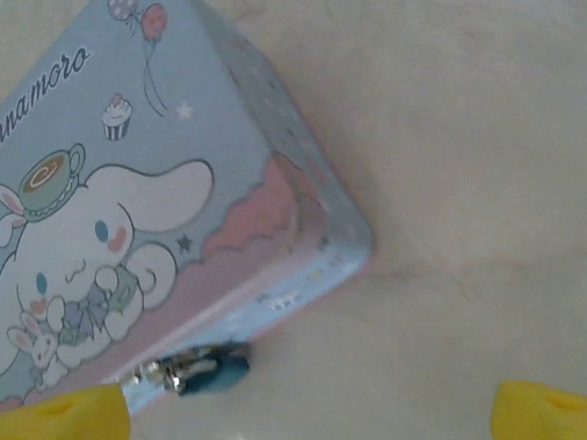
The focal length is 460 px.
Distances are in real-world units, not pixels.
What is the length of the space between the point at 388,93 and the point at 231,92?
0.266 ft

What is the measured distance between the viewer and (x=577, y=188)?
156 millimetres

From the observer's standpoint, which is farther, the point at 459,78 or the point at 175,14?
the point at 459,78

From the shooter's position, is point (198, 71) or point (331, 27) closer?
point (198, 71)

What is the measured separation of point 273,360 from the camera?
7.91 inches

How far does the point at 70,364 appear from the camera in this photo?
15.4 centimetres

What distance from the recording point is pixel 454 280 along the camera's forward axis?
0.560ft

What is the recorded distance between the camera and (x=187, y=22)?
15.1cm

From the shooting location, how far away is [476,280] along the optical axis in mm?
167

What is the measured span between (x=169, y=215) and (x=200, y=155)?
0.021 meters

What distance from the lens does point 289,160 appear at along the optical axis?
0.141 meters

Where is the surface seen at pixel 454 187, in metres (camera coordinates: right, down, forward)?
(0.062, -0.013, 0.176)

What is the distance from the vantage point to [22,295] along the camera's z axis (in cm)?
17.1

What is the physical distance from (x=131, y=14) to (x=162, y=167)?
0.060 m

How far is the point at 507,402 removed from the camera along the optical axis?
85mm

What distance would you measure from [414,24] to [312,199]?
0.345 ft

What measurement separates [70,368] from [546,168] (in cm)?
18.1

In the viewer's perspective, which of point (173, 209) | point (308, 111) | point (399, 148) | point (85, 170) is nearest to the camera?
point (173, 209)

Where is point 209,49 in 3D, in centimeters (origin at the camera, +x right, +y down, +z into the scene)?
(-2.7, -5.4, 14.6)

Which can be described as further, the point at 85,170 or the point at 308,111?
the point at 308,111

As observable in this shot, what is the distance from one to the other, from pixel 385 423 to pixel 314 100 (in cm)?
14.2

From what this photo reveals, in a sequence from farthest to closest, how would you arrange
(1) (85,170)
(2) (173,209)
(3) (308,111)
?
(3) (308,111)
(1) (85,170)
(2) (173,209)

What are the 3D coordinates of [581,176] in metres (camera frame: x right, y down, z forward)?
(0.100, -0.015, 0.156)
